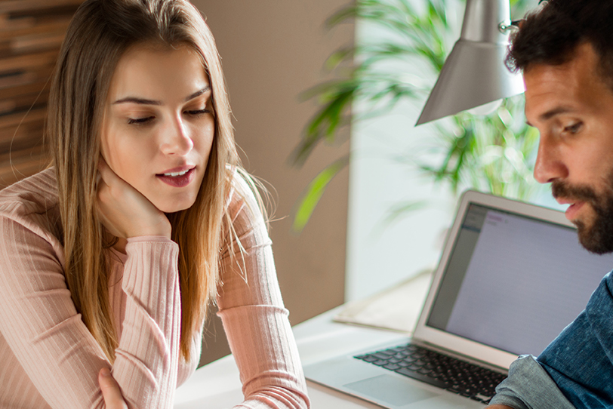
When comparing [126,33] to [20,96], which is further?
[20,96]

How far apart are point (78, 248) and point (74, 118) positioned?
18 cm

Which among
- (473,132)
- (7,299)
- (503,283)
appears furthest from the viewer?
(473,132)

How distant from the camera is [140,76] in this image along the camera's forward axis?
1.60 metres

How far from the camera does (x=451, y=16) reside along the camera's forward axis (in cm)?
307

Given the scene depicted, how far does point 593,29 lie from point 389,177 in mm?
1838

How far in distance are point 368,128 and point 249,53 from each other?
0.40m

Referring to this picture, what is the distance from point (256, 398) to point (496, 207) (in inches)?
24.2

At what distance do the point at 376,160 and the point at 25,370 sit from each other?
5.32 ft

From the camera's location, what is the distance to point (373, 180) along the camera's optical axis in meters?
3.08

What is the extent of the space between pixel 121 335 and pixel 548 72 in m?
0.64

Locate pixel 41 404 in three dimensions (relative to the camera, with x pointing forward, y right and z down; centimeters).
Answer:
(166, -37, 28)

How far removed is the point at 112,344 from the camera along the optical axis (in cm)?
165

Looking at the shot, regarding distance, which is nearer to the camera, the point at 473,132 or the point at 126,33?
the point at 126,33

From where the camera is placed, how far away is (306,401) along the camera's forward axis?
1.60m

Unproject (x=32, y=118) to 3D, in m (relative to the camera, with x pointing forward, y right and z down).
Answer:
(3.12, -0.71, -0.22)

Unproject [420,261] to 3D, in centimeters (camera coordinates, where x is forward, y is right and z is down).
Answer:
(328, 31, 16)

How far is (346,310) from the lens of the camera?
214cm

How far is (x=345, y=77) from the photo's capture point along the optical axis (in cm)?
300

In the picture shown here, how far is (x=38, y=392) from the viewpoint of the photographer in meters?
1.64

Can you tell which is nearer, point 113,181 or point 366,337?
point 113,181

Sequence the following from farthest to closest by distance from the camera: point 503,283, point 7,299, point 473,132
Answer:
point 473,132, point 503,283, point 7,299

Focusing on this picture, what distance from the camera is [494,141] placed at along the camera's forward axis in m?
2.83
